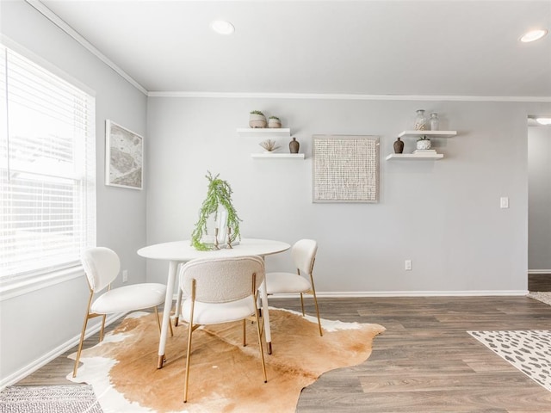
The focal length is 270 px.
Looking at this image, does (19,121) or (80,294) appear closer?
(19,121)

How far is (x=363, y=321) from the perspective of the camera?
2537 millimetres

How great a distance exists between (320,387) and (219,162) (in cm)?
246

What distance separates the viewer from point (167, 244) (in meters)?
2.24

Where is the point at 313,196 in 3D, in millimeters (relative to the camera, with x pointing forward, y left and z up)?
(3209, -456, 118)

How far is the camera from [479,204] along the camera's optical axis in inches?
129

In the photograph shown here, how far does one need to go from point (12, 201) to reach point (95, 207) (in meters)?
0.70

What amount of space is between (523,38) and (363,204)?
1938 mm

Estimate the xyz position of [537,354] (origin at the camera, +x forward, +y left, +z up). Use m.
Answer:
(1.98, -1.92, -1.08)

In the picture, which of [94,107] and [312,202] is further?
[312,202]

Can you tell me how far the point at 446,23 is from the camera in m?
1.97

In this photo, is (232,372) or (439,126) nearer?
(232,372)

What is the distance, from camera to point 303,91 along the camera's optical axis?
3.15 metres

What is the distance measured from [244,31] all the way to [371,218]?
2.36 meters

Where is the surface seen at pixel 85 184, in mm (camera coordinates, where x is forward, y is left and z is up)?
(2316, 1631, 189)

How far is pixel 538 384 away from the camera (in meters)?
1.64

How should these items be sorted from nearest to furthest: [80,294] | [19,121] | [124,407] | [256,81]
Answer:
1. [124,407]
2. [19,121]
3. [80,294]
4. [256,81]

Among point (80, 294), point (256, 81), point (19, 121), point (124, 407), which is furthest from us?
point (256, 81)

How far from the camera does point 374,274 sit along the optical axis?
10.7 ft

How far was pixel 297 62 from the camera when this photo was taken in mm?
2502

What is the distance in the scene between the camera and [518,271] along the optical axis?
3297mm

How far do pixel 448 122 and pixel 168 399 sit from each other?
12.7ft

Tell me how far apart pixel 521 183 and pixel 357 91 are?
2306 millimetres
